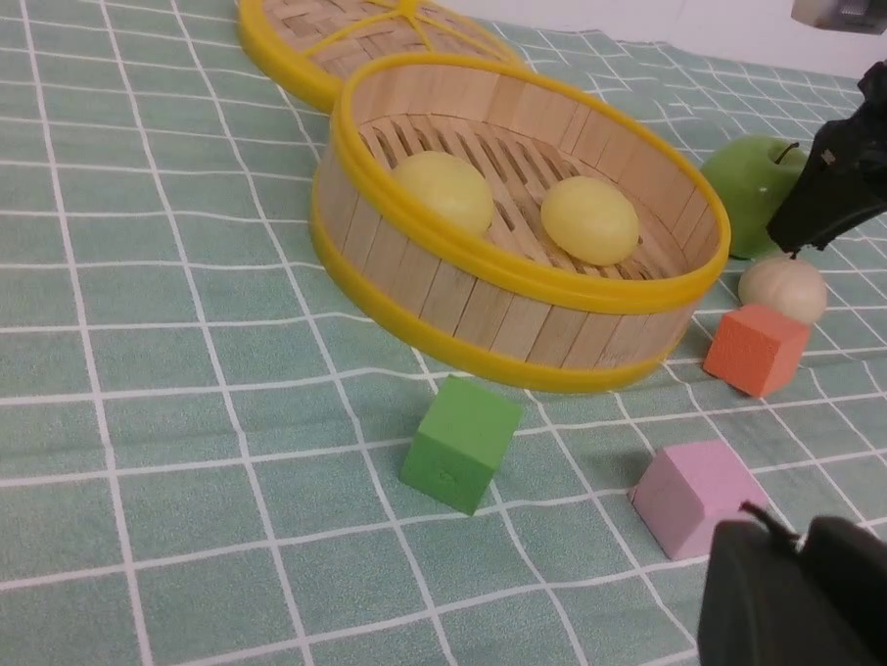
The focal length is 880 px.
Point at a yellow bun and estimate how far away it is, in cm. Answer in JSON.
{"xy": [587, 209], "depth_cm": 46.3}
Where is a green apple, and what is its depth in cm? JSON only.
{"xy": [753, 169], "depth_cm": 54.2}
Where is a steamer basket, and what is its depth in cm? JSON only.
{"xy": [552, 324], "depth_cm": 39.7}
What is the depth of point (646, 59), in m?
0.869
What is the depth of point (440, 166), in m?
0.424
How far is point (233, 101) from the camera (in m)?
0.528
